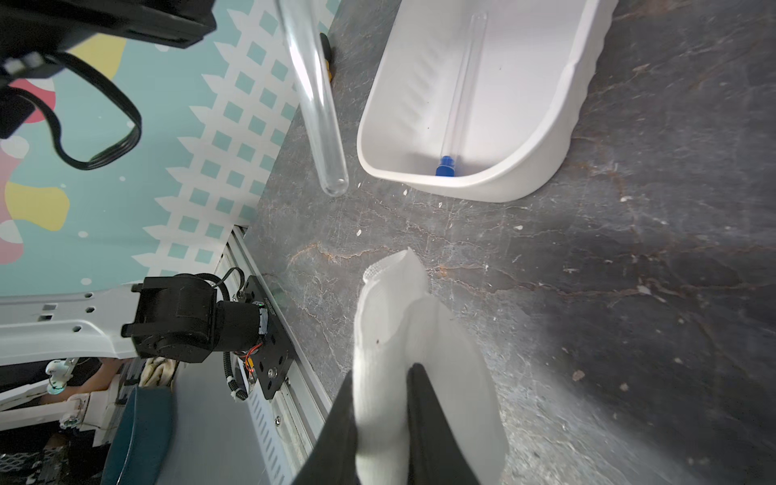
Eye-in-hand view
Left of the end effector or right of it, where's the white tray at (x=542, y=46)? Right.
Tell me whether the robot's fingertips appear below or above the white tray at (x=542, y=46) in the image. Below.
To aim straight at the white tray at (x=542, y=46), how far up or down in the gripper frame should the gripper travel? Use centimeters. 11.7 centimeters up.
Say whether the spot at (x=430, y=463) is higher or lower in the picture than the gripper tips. Lower.
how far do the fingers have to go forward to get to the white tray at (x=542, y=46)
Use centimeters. About 19.6 centimeters.
